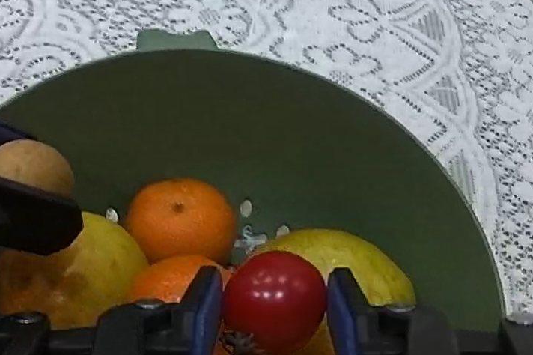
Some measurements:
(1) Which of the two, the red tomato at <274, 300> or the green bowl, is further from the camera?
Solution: The green bowl.
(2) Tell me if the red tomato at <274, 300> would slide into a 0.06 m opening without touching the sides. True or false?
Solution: True.
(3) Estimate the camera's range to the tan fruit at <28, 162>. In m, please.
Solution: Roughly 0.147 m.
